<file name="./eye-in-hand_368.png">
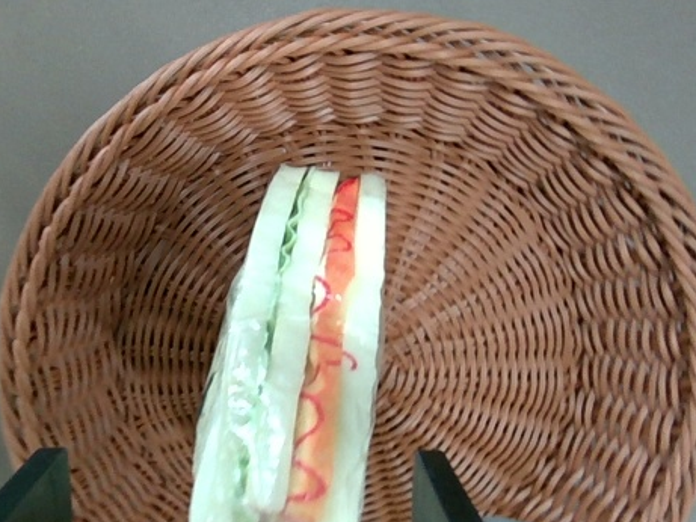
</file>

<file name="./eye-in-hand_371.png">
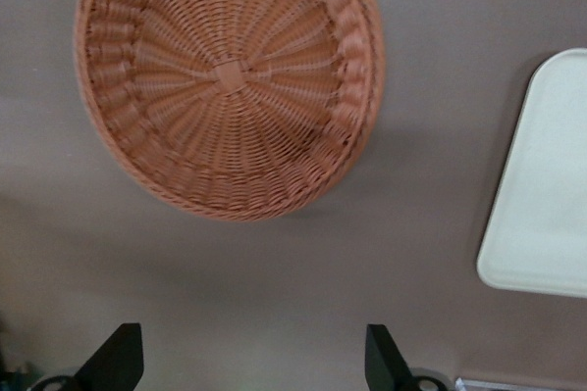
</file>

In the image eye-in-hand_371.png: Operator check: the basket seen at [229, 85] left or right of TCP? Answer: Should be left.
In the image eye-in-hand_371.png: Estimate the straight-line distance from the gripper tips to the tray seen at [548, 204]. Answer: Approximately 402 mm.
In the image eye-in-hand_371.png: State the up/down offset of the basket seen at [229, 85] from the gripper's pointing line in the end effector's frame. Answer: Roughly 140 mm up.
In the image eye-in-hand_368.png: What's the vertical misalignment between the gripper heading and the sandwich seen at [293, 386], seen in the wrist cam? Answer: Approximately 12 mm up.
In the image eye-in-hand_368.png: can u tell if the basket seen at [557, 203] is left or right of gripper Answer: Right, judging by the image.
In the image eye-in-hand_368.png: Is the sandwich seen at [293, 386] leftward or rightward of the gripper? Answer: I'm going with right.
